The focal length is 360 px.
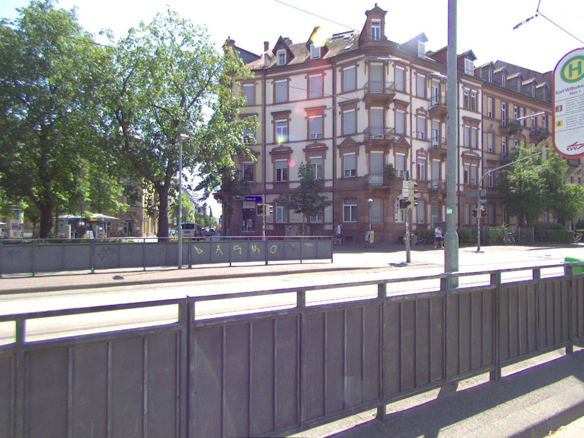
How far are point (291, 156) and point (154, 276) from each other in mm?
25558

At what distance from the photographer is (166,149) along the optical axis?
17.2 metres

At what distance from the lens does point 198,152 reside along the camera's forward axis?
1955cm

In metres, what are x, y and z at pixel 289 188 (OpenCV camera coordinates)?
(-0.23, -2.30, 28.16)

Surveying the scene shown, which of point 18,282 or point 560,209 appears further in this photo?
point 560,209

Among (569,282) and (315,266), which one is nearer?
(569,282)

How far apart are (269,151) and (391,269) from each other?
2371 centimetres

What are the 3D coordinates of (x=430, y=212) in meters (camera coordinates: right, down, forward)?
(12.98, -0.58, 34.46)

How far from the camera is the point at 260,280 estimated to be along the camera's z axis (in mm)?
9602

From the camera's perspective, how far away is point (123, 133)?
18439 millimetres

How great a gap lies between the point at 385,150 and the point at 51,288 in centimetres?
2735

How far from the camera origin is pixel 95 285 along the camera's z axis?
8.34 metres

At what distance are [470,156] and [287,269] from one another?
106 feet

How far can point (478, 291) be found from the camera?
8.39 meters

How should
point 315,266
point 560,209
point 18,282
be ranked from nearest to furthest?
point 18,282, point 315,266, point 560,209

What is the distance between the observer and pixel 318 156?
32860 millimetres

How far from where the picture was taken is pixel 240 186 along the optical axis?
3037cm

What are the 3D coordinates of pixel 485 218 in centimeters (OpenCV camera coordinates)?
(2020, -10, 3877)

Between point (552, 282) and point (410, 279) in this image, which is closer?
point (552, 282)

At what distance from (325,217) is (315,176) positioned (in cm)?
362

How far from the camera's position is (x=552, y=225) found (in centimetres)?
4255

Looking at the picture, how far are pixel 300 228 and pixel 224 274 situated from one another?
1908cm

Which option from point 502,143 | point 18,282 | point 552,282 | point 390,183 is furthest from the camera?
point 502,143
